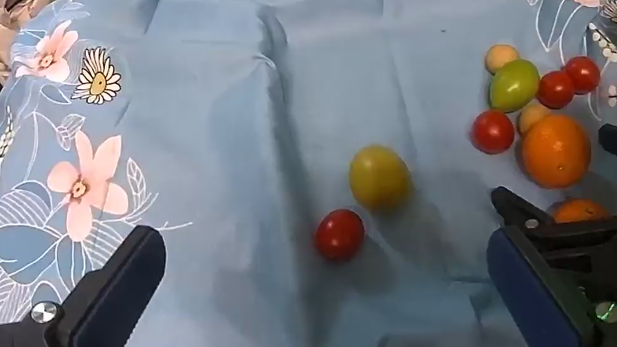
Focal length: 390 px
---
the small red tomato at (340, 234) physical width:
1.0 in.
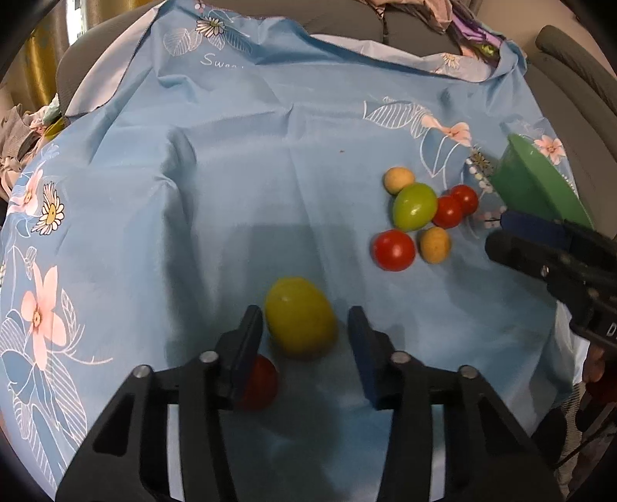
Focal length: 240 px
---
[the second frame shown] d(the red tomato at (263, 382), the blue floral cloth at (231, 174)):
6.2 in.
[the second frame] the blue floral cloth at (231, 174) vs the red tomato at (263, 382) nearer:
The red tomato.
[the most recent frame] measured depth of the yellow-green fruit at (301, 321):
4.0 in.
